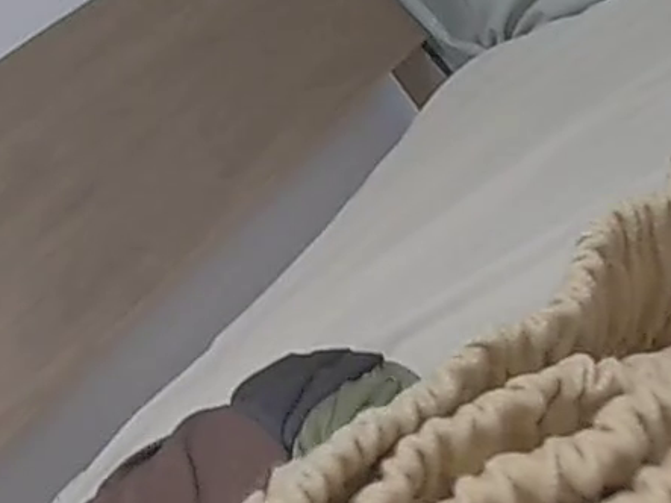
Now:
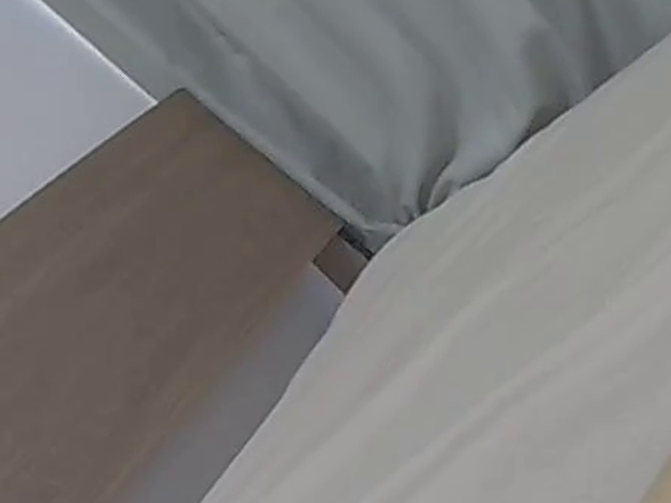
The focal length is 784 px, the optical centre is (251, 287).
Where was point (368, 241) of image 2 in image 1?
[449, 58]
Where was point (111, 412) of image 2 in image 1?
[203, 180]
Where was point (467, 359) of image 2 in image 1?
[574, 167]
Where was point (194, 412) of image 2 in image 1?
[277, 191]
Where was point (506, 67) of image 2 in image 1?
out of view
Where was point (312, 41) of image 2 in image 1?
out of view
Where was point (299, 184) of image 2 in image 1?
out of view
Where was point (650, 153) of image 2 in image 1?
out of view
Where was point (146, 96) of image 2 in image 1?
out of view
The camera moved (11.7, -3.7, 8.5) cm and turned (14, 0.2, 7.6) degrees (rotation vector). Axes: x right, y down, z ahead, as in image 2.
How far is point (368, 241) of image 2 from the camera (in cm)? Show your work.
Same point in image 1: (449, 58)
Lens distortion: too large to triangulate
Estimated depth ≈ 138.8 cm
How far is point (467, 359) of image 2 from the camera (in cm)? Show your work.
Same point in image 1: (574, 167)
Lens distortion: too large to triangulate
Estimated depth ≈ 61.6 cm
